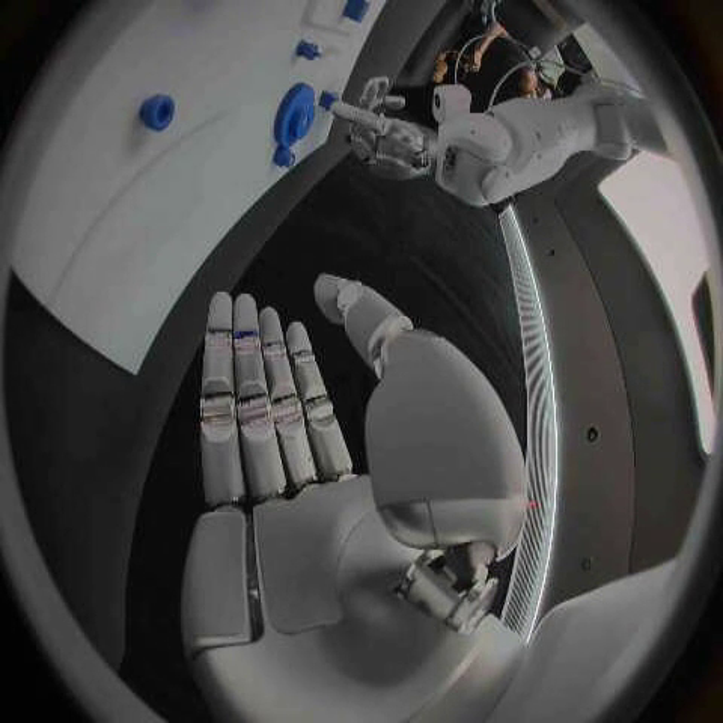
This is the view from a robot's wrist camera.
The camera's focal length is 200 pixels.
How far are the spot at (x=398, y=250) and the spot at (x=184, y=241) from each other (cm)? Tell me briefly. They're about 103.1 centimeters apart.
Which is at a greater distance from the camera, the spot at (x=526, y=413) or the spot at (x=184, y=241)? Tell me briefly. My answer is the spot at (x=526, y=413).
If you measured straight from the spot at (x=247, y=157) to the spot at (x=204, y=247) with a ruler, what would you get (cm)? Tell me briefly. Roughly 8.2 centimeters in a straight line.
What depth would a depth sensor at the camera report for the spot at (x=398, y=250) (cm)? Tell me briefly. It's 100.6 centimeters away.
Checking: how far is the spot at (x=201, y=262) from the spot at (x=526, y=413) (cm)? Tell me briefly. Just about 217.8 centimeters.
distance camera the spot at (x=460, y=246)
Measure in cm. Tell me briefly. About 138.5 centimeters from the camera.
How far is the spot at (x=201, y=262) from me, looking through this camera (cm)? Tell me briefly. About 16.1 centimeters from the camera.
